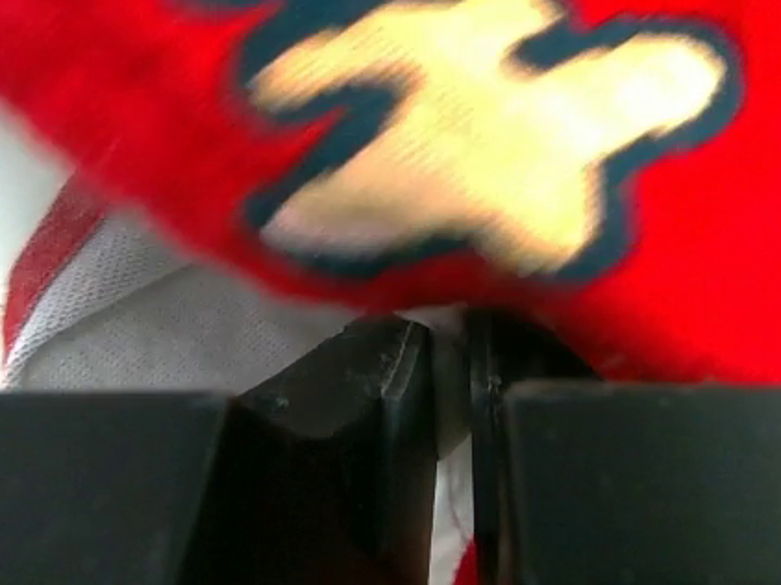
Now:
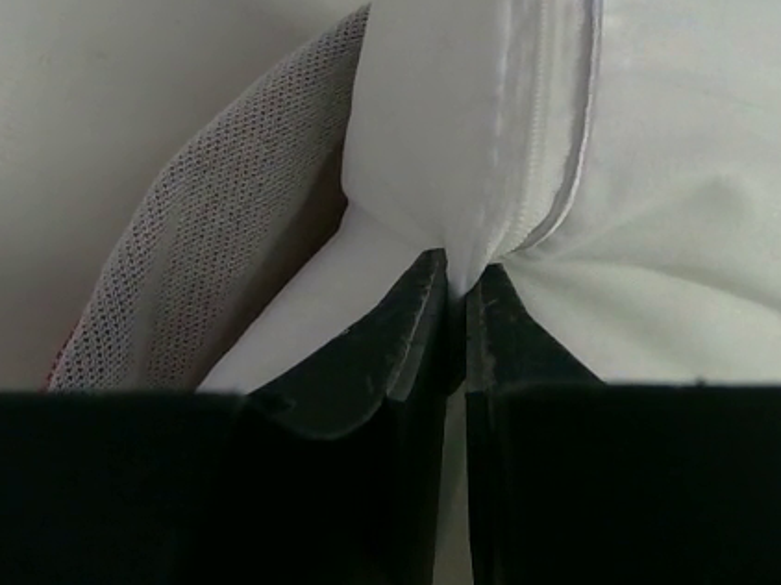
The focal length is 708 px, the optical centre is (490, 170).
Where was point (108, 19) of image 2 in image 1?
out of view
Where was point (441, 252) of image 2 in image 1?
moved
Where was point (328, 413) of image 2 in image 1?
on the gripper
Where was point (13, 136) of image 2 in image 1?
out of view
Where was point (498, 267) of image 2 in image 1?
moved
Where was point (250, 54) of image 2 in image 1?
out of view
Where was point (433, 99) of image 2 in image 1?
out of view
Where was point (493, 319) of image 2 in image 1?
on the gripper
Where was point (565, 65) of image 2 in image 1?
out of view
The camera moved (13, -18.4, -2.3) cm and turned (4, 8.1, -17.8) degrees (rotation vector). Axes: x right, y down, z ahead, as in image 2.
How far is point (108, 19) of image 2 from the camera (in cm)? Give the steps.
In image 1: out of view, so can't triangulate
Depth by eye ~ 31.3 cm
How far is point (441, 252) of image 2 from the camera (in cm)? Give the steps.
In image 1: it moved, so can't triangulate
Depth by eye ~ 13.3 cm
